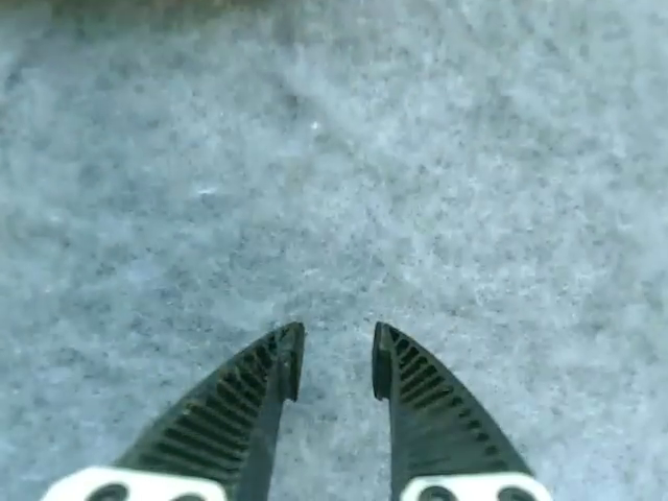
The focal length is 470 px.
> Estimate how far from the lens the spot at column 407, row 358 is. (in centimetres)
11.1
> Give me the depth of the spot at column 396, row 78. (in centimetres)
14.4
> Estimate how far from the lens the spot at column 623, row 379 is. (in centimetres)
13.5
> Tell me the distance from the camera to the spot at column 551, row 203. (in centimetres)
14.1
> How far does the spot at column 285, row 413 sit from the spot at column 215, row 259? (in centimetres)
4.7
